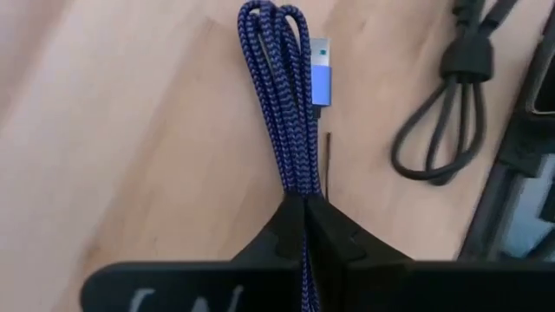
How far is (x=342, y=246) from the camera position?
6.5 cm

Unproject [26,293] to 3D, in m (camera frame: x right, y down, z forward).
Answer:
(-0.093, 0.050, 0.103)

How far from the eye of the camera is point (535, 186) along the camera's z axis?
0.417 feet

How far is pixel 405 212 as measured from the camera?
5.05 inches

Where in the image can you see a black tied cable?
[442, 130]

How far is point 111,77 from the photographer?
10.8 cm

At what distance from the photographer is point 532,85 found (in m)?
0.132

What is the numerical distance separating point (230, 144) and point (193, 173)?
19mm

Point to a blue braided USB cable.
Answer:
(282,104)

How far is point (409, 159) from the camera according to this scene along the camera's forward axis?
0.129m

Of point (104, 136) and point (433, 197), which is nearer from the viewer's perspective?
point (104, 136)

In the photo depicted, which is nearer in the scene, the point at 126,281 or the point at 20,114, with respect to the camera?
the point at 126,281

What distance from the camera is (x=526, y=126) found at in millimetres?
130

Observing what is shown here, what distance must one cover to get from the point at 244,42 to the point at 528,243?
14.8cm

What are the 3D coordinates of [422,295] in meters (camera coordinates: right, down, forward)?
(0.019, 0.018, 0.036)

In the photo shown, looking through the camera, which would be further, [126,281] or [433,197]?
[433,197]

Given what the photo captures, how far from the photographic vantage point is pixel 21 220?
10.3cm

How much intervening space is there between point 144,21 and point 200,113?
0.042 meters

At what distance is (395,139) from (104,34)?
0.420 feet
